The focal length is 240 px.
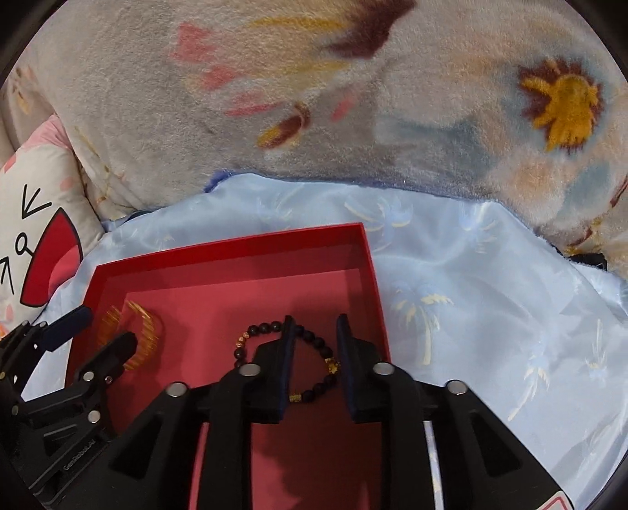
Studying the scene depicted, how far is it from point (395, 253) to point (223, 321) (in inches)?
5.33

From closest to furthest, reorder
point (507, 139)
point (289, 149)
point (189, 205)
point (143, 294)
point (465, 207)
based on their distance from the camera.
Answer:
point (507, 139), point (465, 207), point (289, 149), point (143, 294), point (189, 205)

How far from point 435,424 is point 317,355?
0.091 m

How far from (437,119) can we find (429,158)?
33 mm

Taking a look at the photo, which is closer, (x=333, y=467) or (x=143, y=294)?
(x=333, y=467)

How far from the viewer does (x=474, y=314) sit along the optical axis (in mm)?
130

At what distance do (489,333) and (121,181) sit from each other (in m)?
0.440

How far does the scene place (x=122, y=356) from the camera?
0.345 ft

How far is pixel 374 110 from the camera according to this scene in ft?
0.416

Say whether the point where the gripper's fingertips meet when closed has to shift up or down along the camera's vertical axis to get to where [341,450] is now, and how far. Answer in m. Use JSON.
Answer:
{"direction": "down", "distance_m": 0.072}

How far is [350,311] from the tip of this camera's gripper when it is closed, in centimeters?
3.7

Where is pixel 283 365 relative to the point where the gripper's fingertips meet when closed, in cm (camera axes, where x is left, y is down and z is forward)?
(1.3, 0.1, -4.5)

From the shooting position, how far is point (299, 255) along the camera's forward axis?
0.537ft

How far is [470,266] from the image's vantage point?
14.1cm

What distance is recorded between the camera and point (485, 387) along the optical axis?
108 millimetres

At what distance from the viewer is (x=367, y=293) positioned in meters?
0.153

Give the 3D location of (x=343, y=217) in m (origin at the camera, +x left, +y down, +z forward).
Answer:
(-0.020, -0.034, 0.174)

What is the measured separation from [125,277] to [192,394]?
186 millimetres

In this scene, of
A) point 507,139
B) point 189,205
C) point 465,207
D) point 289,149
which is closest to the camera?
point 507,139

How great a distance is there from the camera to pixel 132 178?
23.9 cm

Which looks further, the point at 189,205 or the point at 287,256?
the point at 189,205

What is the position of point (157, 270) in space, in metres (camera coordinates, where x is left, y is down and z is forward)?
(0.134, 0.006, 0.174)

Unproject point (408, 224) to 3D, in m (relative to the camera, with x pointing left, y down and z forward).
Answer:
(-0.063, -0.026, 0.156)

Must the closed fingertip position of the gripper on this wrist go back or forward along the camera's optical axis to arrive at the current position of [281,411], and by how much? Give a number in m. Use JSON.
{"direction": "back", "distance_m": 0.063}

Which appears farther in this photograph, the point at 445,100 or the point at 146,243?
the point at 146,243

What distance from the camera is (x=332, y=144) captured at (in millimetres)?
160

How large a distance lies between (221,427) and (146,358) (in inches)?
6.46
